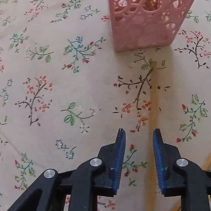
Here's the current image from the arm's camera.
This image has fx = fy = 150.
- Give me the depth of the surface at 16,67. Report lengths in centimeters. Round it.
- The surface at 16,67 sits about 18 cm away.
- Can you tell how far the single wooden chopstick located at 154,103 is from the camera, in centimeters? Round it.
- It's roughly 15 cm from the lens.
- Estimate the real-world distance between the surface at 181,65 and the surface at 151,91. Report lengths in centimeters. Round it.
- About 5 cm, straight-line.
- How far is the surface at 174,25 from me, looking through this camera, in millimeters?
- Looks like 121 mm.
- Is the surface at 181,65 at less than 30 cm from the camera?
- Yes
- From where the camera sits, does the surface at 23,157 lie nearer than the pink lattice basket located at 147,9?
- No
